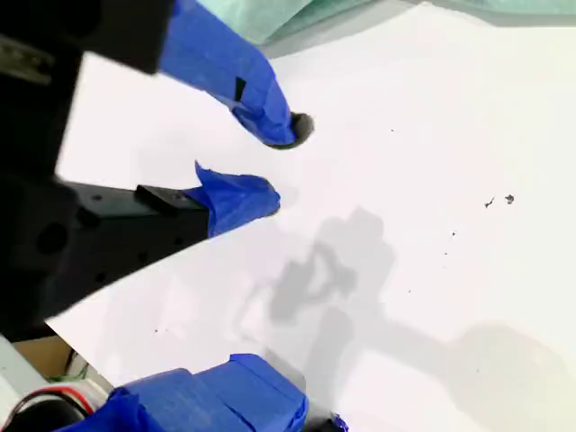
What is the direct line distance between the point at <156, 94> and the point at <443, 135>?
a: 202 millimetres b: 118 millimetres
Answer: a
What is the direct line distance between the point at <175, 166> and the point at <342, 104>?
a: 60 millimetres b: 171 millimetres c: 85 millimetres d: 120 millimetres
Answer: d
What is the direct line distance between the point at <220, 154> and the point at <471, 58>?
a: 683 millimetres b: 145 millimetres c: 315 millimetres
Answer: b
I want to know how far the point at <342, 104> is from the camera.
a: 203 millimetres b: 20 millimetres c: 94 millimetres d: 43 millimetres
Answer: a
